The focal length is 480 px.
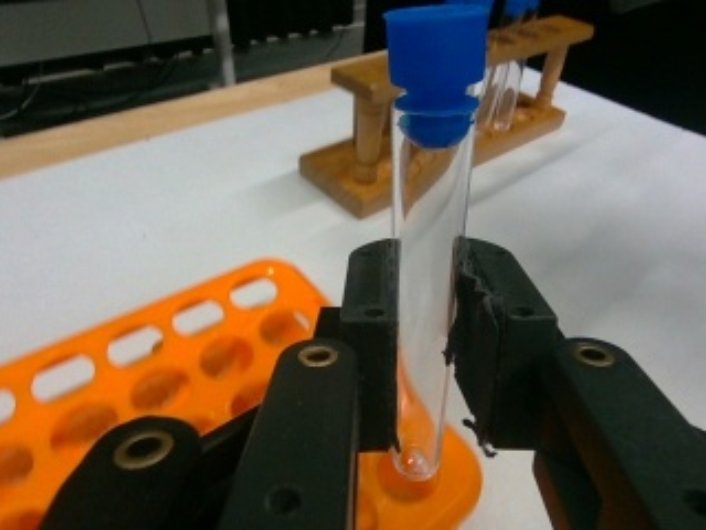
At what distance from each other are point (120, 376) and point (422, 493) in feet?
0.33

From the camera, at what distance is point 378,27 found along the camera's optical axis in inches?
56.44

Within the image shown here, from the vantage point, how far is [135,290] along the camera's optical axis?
0.25 meters

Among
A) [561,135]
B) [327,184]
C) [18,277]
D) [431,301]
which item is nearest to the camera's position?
[431,301]

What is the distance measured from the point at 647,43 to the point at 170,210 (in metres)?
0.80

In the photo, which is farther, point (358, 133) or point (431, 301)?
point (358, 133)

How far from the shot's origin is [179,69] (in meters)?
2.03

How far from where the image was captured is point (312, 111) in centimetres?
42.1

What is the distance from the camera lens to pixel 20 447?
0.459ft

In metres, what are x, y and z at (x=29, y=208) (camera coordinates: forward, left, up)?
(0.300, 0.195, 0.034)

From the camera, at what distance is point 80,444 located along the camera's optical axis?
0.14 m

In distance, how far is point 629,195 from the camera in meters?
0.34

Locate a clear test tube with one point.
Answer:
(429, 221)

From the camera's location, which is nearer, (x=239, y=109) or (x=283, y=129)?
(x=283, y=129)

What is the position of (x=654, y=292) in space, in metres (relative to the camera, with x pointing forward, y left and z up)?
(0.267, -0.175, -0.016)

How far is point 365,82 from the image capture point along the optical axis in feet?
0.84

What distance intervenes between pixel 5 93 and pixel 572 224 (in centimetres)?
208.8

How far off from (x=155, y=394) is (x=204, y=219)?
0.16 m
